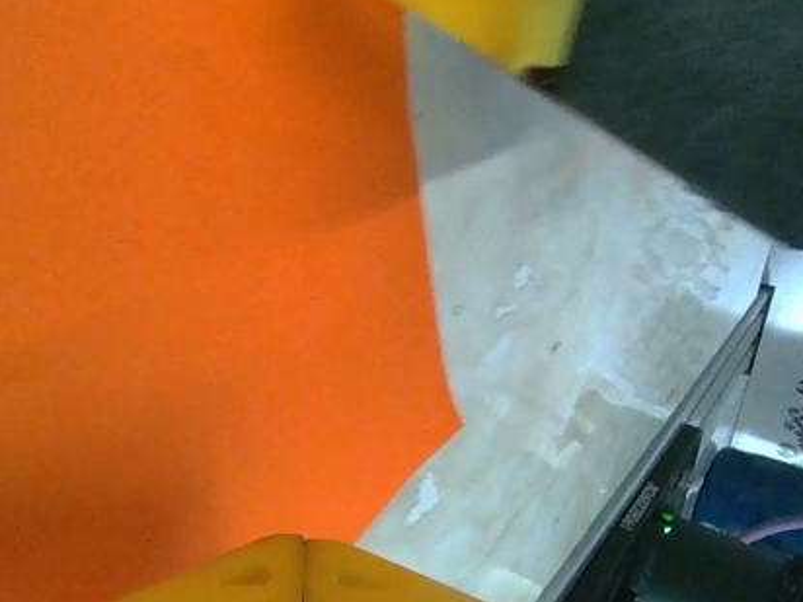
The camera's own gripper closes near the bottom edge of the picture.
Quick one: lateral offset from the jaws to the orange paper at <61, 293>?
=> 2.6 centimetres to the left
Tell me the distance from the camera to the orange paper at <61, 293>.
=> 8.2 centimetres
Should the arm shift up or down, in the image from its camera, to be aimed at the orange paper at <61, 293>?
=> up
